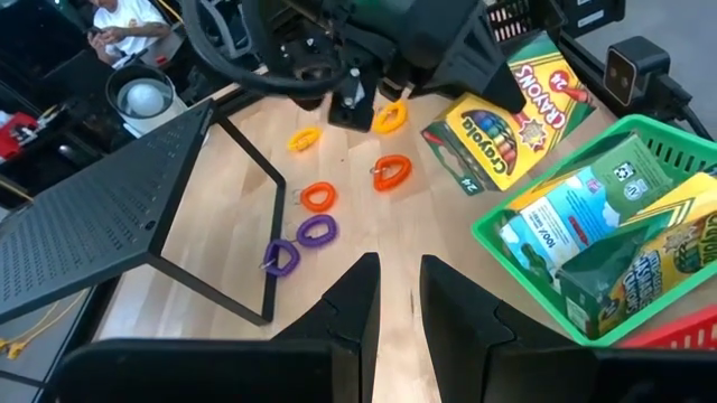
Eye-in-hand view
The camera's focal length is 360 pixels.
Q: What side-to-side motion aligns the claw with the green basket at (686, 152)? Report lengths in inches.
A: Right: 8.0 inches
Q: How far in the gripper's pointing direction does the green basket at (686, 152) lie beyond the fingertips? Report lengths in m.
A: 0.139 metres
